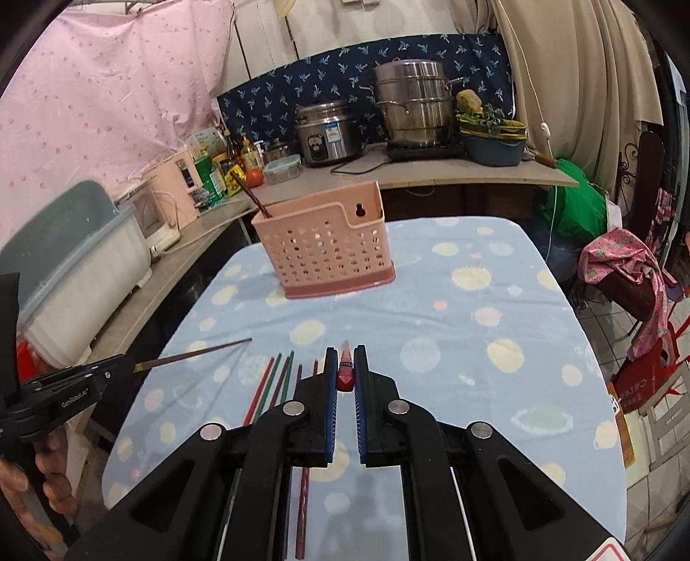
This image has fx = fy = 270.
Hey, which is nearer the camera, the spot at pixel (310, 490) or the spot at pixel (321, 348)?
spot at pixel (310, 490)
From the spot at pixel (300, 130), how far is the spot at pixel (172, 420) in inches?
40.3
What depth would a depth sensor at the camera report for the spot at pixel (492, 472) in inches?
1.7
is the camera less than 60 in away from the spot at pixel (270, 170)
yes
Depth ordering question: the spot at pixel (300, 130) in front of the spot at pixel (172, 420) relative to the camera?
no
